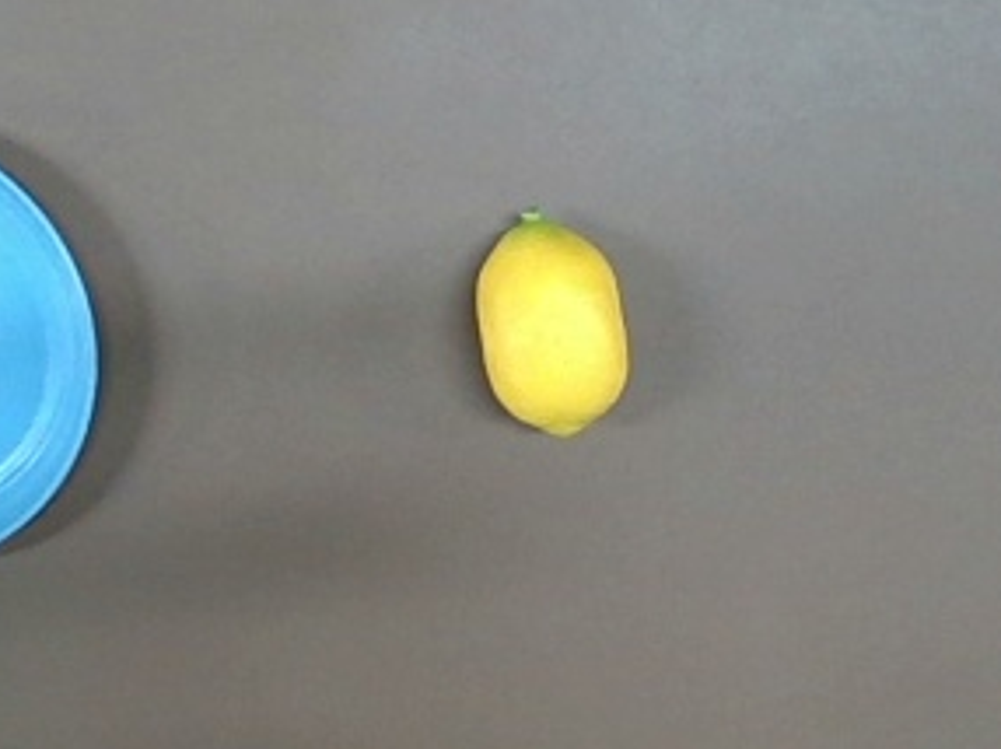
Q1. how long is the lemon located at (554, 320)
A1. Estimated 86 mm.

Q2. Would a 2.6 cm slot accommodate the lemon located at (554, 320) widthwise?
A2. nope

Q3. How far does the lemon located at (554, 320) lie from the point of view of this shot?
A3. I'd say 531 mm.

